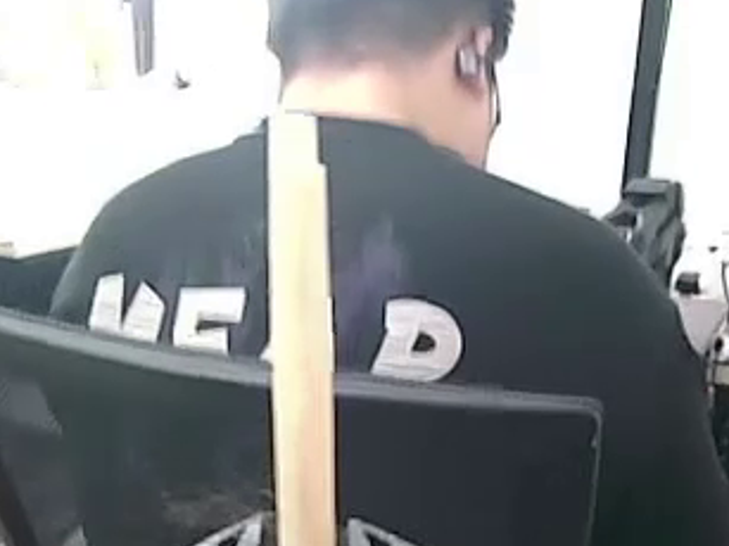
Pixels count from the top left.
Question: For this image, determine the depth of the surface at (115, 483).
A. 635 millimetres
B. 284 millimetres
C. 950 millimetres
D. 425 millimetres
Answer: A

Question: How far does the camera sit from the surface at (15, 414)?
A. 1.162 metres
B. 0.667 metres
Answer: B

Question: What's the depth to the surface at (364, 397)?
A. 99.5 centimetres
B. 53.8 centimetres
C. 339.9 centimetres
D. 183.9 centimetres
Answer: B

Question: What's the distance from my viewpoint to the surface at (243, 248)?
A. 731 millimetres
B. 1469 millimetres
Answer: A

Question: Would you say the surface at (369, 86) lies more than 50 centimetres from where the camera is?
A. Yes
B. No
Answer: A

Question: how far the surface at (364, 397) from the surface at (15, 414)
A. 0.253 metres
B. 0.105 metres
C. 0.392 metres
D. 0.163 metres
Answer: A

